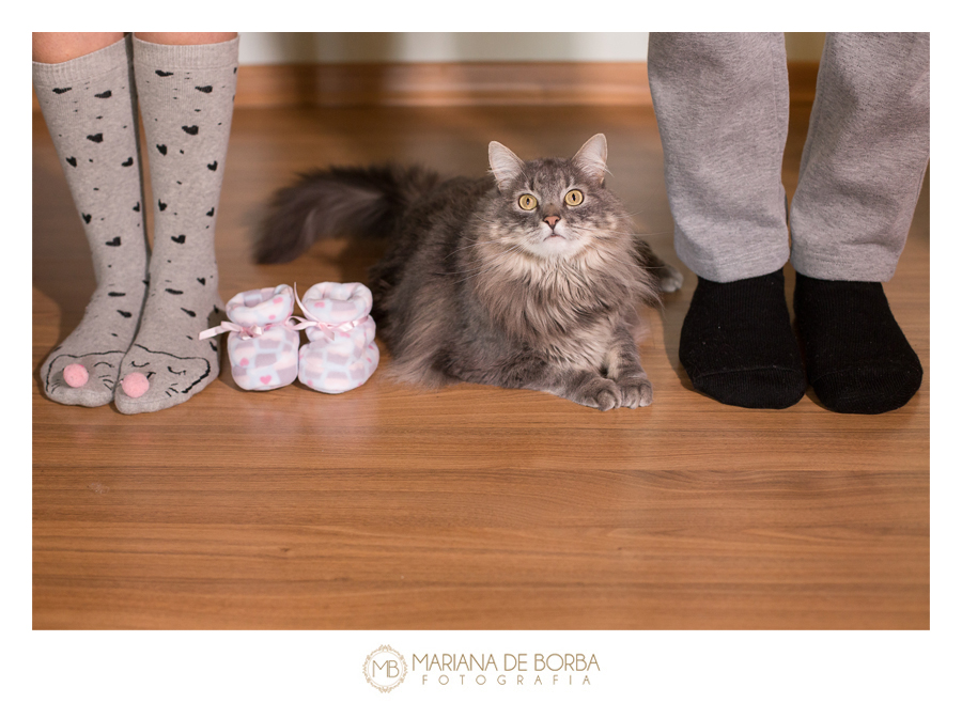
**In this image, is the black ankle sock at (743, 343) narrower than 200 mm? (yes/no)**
Yes

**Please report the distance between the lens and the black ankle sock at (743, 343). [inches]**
About 38.9 in.

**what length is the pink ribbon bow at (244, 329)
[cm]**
About 8.4 cm.

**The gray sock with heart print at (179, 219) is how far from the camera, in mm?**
Estimated at 1022 mm.

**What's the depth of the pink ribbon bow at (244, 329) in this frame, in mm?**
I'd estimate 983 mm.

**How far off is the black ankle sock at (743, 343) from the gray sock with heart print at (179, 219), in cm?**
About 49.7 cm apart.

